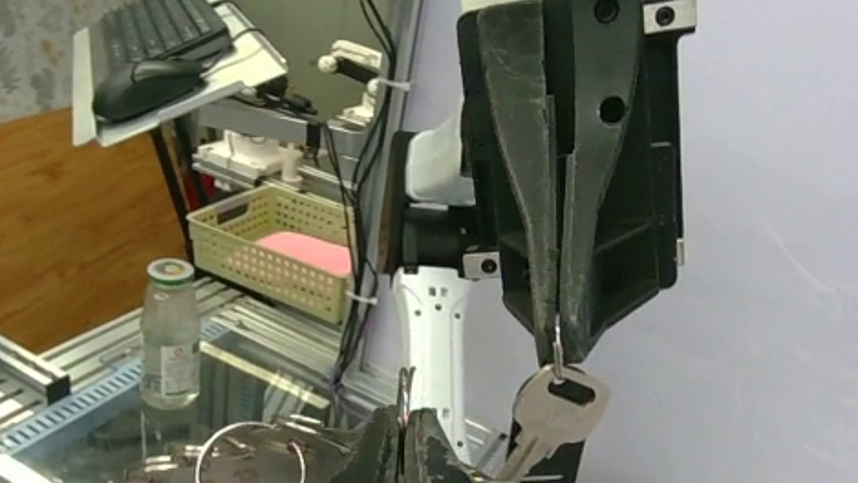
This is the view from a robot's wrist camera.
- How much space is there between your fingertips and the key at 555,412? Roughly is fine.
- Close to 53 mm.
